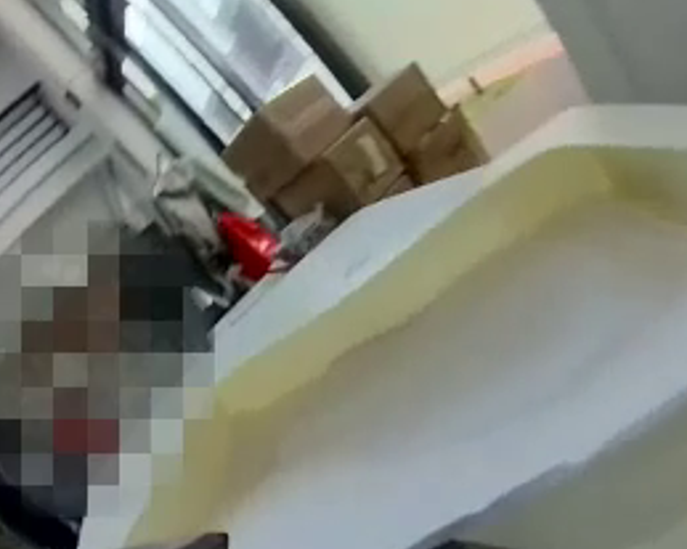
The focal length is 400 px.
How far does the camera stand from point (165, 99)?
2777mm

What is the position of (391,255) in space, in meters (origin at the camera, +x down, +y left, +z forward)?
(-0.010, -0.024, 0.201)

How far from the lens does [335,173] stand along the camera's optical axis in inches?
36.87

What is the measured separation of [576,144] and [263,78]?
2.140m

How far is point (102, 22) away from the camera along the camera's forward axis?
2.423 m

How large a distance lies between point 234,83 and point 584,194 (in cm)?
235.5

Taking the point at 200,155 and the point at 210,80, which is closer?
the point at 210,80

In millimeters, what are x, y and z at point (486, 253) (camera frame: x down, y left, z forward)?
(-11, -69, 190)

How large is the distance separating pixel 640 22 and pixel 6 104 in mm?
5555

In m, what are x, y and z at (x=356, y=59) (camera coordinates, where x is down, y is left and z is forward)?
(-0.867, -0.058, 1.554)

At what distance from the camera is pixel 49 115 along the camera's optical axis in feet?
12.971

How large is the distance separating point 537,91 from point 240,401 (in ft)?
4.276

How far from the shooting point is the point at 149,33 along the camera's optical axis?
231.8cm

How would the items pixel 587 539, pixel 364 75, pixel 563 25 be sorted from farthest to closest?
pixel 364 75, pixel 563 25, pixel 587 539

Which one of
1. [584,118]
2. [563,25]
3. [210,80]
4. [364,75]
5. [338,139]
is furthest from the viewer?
[210,80]

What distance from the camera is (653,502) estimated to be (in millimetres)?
86

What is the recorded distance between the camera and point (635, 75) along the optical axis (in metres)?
0.655

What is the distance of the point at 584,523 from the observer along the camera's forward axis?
9.4 centimetres

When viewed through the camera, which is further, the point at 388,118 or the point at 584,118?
the point at 388,118

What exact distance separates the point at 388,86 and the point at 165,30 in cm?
182.1

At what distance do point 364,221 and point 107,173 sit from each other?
518.9 cm

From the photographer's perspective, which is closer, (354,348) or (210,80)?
(354,348)

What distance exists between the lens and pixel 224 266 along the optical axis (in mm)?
3020
